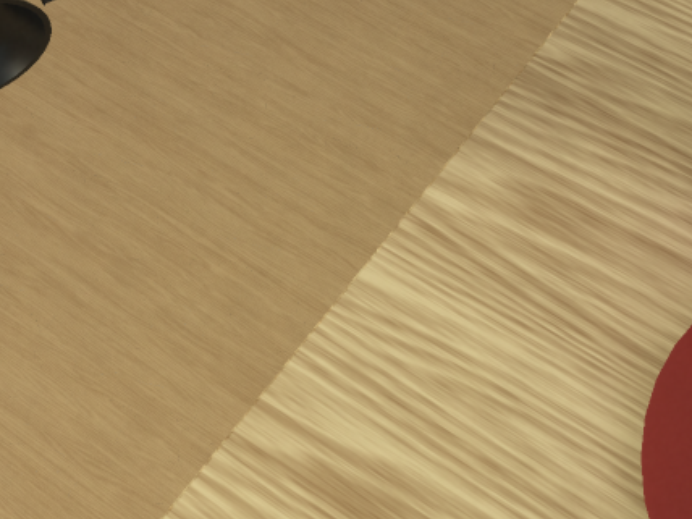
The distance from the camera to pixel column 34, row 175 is 162cm.
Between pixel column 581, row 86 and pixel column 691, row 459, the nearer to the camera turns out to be pixel column 691, row 459.
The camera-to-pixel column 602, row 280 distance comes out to 63cm.
